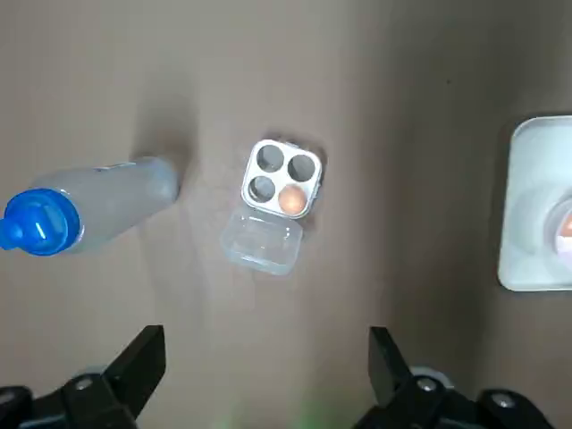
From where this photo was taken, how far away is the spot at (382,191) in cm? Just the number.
53.3
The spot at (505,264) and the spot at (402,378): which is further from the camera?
spot at (505,264)
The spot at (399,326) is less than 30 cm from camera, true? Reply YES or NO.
NO
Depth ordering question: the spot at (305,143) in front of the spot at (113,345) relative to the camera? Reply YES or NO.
YES
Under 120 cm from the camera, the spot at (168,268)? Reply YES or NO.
YES
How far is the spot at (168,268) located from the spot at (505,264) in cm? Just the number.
54.8
